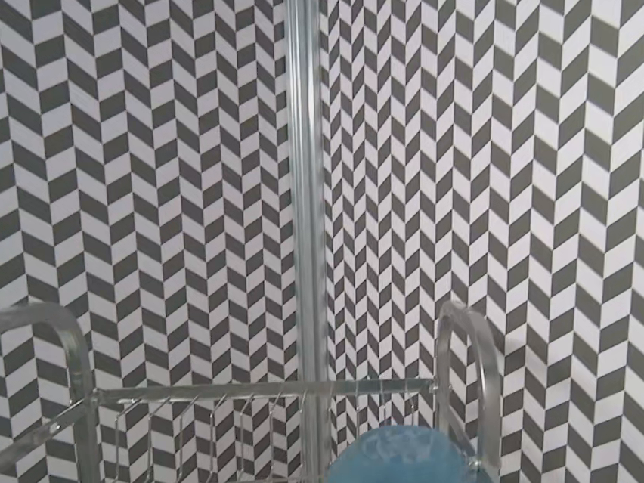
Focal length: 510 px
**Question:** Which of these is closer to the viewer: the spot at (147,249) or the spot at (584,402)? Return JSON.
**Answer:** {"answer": "spot at (584,402)"}

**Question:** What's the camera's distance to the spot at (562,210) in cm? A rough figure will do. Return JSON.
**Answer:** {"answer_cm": 40}

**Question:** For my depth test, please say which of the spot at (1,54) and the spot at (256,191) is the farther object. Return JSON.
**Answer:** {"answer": "spot at (256,191)"}

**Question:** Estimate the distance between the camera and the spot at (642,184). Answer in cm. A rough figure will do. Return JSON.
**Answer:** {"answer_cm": 34}

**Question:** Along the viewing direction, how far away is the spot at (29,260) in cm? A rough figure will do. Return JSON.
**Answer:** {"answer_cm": 55}

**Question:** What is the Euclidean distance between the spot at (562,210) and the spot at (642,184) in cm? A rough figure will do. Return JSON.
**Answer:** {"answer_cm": 7}

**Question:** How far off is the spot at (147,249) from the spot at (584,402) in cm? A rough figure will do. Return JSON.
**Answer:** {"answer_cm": 47}

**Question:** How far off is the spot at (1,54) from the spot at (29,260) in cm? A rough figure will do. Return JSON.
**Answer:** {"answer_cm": 17}

